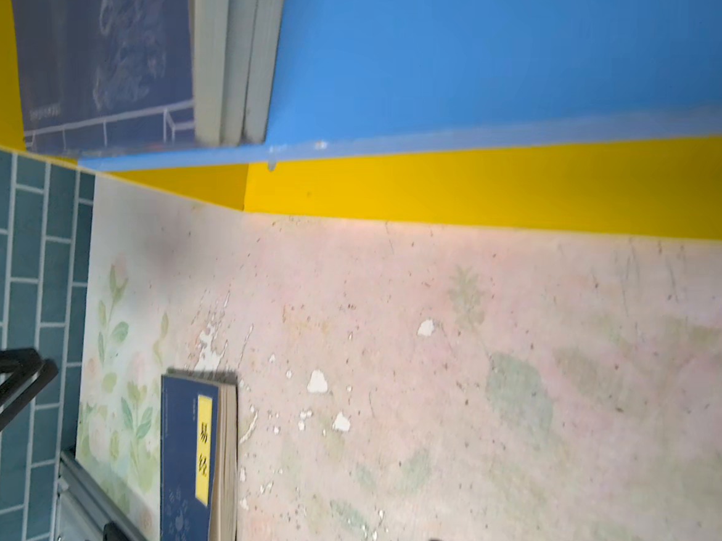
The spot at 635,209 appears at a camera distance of 20 centimetres.
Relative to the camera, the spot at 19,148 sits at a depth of 24 centimetres.
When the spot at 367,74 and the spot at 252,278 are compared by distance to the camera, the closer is the spot at 367,74.
